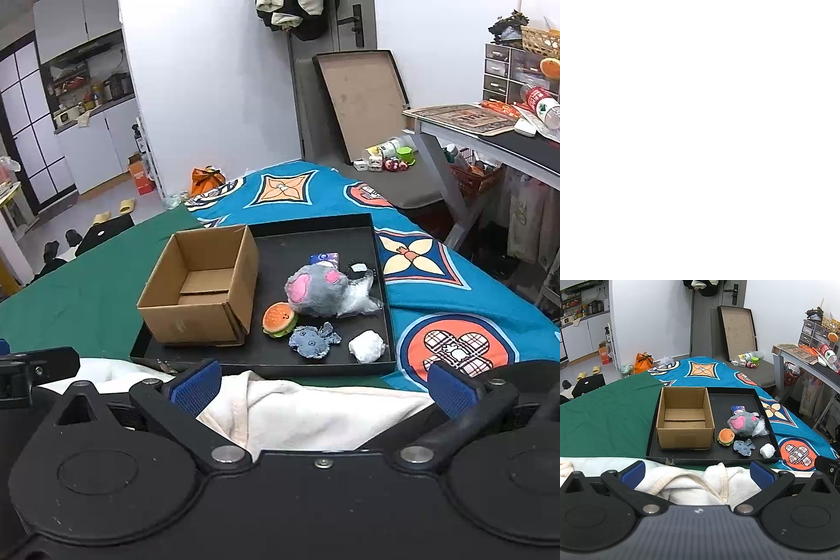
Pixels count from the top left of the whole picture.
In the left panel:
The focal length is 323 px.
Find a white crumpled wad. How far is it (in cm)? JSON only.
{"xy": [367, 346], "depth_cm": 40.9}
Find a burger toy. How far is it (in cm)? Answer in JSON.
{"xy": [279, 319], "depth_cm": 45.0}
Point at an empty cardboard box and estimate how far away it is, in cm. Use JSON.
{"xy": [194, 319], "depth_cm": 40.2}
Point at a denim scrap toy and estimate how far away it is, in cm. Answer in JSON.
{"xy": [312, 340], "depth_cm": 43.1}
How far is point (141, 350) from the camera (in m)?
0.44
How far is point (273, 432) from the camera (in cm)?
33.1
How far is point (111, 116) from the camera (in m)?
1.91
